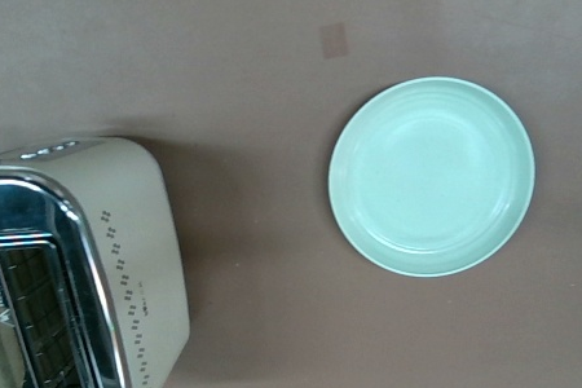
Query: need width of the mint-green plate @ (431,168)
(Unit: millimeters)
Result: Approximately 200 mm.
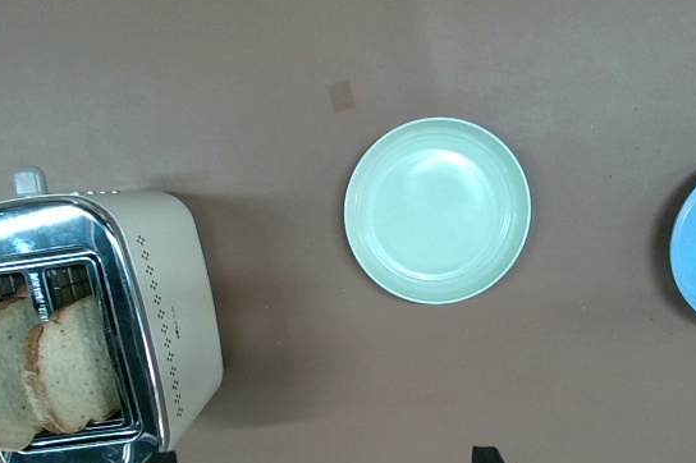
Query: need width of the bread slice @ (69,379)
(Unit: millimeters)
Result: Approximately 70 mm.
